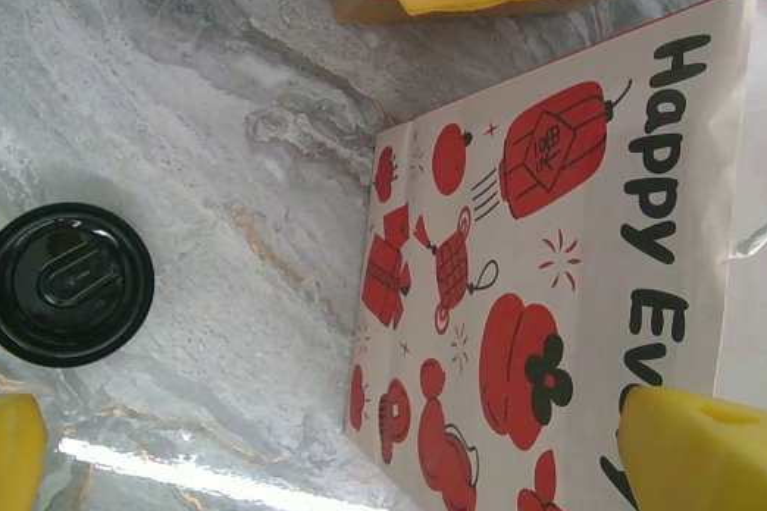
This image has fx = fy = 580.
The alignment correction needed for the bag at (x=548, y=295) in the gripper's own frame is 79 millimeters to the right and 46 millimeters down.
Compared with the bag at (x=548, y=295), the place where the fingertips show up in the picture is lower.
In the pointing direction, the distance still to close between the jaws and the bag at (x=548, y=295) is 104 millimeters.
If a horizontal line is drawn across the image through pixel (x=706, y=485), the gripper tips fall above it.
